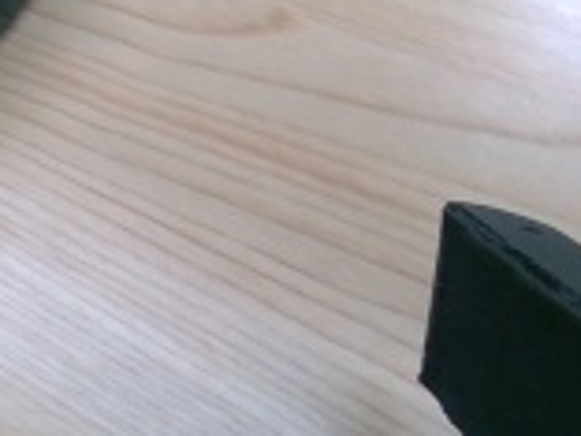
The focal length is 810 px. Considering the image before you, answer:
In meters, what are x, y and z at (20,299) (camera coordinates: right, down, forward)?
(-0.046, 0.014, 0.133)

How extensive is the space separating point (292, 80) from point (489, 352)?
3.31 inches

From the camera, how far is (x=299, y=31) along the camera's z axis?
0.556 ft

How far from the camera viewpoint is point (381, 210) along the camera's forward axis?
0.149m

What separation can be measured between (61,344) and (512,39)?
0.107 m

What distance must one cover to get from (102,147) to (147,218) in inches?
0.72

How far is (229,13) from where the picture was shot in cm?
17.1

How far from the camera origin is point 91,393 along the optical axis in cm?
12.6

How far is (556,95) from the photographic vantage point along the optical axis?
166 millimetres

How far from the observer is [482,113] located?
0.532ft

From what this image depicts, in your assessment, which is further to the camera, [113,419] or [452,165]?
[452,165]

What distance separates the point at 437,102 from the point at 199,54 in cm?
4.7

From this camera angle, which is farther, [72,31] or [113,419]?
[72,31]

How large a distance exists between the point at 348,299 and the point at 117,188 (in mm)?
45

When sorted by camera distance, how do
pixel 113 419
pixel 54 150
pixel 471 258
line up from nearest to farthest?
pixel 471 258
pixel 113 419
pixel 54 150

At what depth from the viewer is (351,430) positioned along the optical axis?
0.128m

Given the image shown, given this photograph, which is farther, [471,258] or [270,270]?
[270,270]

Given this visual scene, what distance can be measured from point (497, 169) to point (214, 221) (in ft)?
0.168

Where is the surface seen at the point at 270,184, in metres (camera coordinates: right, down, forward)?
(-0.004, -0.006, 0.150)

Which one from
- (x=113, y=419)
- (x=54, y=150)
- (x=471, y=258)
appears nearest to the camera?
(x=471, y=258)

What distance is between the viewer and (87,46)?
163 mm

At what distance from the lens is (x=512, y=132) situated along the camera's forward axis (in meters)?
0.160

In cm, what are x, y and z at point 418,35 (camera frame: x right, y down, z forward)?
(2.5, -3.7, 17.1)
